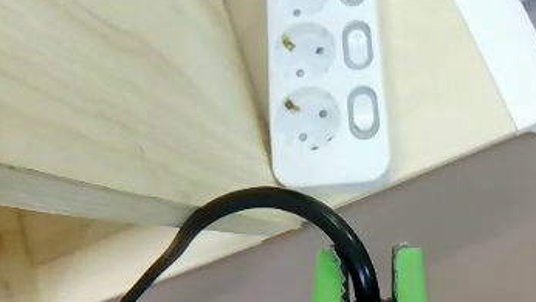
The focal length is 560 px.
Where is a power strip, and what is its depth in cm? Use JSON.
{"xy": [330, 126], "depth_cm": 32.7}
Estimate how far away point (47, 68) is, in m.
0.121
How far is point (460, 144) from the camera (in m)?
0.351
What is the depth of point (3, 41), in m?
0.106
